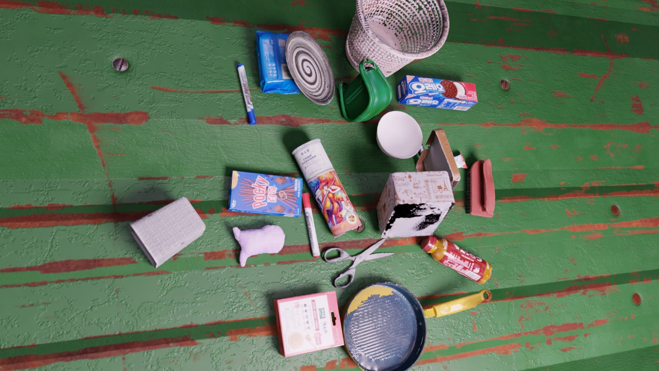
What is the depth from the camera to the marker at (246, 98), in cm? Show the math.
Edge pixels: (239, 63), (253, 125)
True span across the view ≈ 14.4 cm
Span in the image = √((253 - 239)² + (125 - 63)²) = 64 px
Focal length ≈ 470 px
Distance from the camera = focal length · true span / span in the image = 470 · 14.4 / 64 = 105.8 cm
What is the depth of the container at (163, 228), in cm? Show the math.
Edge pixels: (140, 248), (195, 210)
True span across the view ≈ 12.9 cm
Span in the image = √((195 - 140)² + (248 - 210)²) = 67 px
Distance from the camera = focal length · true span / span in the image = 470 · 12.9 / 67 = 90.5 cm
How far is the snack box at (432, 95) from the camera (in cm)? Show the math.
Edge pixels: (396, 88), (477, 98)
True span across the view ≈ 21.1 cm
Span in the image = √((477 - 396)² + (98 - 88)²) = 82 px
Distance from the camera = focal length · true span / span in the image = 470 · 21.1 / 82 = 120.9 cm
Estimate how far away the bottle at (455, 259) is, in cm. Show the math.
Edge pixels: (421, 239), (490, 277)
True span across the view ≈ 18.5 cm
Span in the image = √((490 - 421)² + (277 - 239)²) = 79 px
Distance from the camera = focal length · true span / span in the image = 470 · 18.5 / 79 = 110.1 cm
